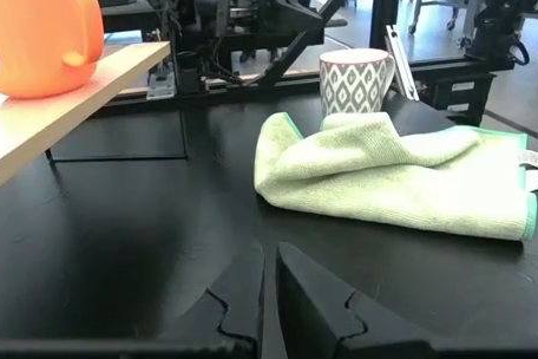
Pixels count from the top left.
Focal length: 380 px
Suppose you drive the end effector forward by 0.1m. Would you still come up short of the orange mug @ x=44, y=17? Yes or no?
Yes

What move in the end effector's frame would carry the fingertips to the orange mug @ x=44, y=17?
0.133m left, 0.080m up, 0.170m forward

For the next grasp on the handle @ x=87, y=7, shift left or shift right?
Left

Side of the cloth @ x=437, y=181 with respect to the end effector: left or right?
Right

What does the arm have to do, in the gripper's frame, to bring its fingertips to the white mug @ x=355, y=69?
0.133m right, 0.043m up, 0.381m forward

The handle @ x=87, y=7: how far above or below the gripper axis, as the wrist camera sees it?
0.087m up

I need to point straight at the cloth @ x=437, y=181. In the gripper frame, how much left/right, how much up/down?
0.180m right, 0.054m down

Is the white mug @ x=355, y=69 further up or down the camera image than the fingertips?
Up

